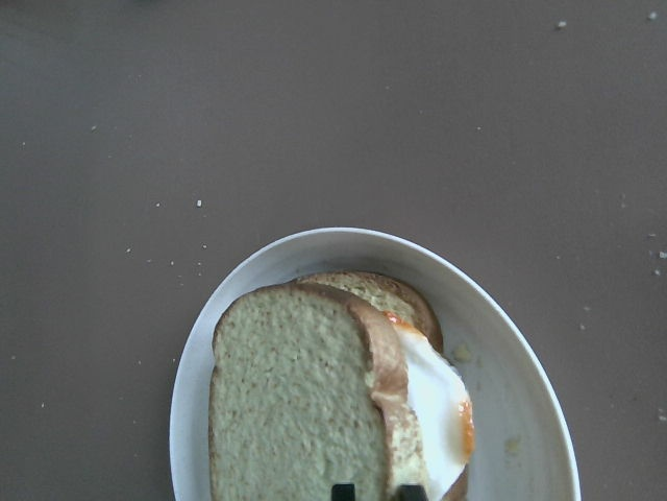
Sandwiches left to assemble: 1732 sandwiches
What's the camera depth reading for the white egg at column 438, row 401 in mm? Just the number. 185
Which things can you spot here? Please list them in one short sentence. I can see slices of bread, a white egg-like filling with some orange-red sauce, a pale dish, crumbs and a dark tabletop.
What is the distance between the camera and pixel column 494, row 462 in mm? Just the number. 196
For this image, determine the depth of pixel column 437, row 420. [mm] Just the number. 184
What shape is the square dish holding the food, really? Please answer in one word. Round
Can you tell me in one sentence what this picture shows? A sandwich made of sliced bread with a white, egg-like filling sits in a pale round dish on a dark surface scattered with crumbs.
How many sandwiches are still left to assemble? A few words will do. 1732 sandwiches
